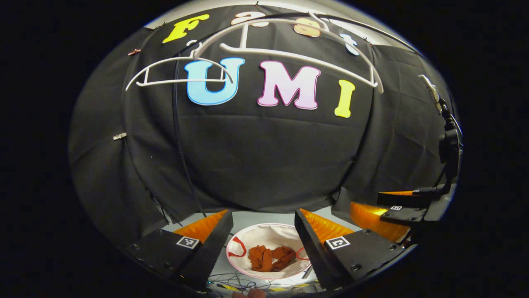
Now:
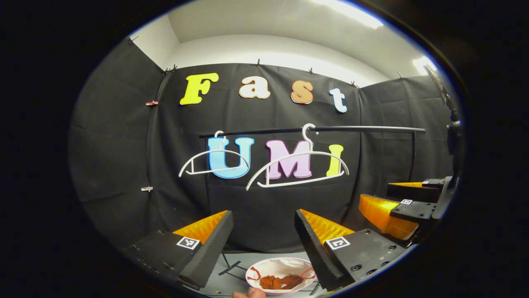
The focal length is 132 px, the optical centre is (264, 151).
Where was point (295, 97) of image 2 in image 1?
[299, 30]
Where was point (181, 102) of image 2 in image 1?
[163, 41]
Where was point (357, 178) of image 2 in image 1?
[367, 126]
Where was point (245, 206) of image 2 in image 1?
[231, 143]
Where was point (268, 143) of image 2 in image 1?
[263, 63]
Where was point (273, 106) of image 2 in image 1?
[271, 33]
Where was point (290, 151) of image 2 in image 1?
[291, 76]
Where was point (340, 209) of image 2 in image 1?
[344, 163]
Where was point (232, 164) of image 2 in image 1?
[216, 88]
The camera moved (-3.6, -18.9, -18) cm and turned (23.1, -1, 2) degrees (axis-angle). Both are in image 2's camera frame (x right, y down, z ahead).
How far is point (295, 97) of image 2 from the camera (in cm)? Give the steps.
Same point in image 1: (299, 30)
Lens distortion: too large to triangulate
Depth by eye: about 96.4 cm
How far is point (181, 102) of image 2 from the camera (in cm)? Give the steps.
Same point in image 1: (163, 41)
Lens distortion: too large to triangulate
Depth by eye: about 81.6 cm
